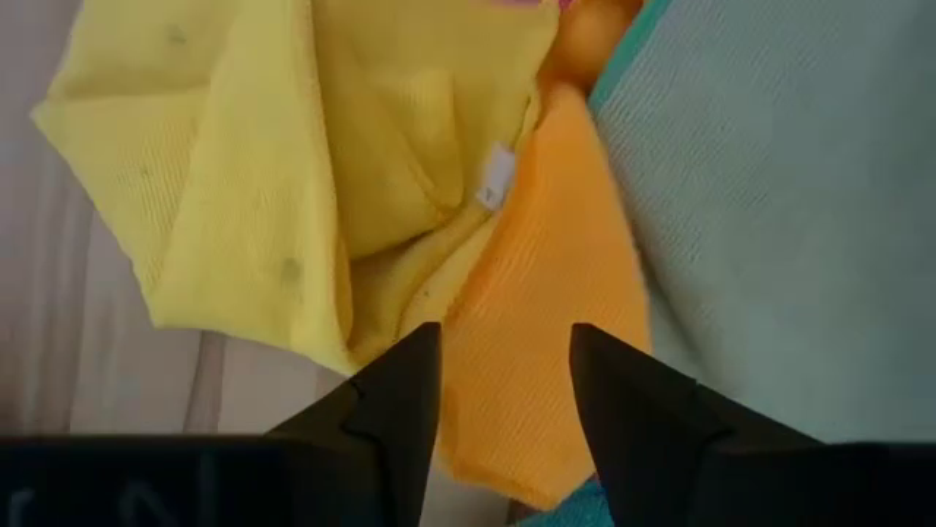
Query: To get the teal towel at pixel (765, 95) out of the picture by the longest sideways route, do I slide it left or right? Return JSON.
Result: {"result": "left"}
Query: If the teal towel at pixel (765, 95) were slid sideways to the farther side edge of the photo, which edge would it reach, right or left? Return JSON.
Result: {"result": "left"}
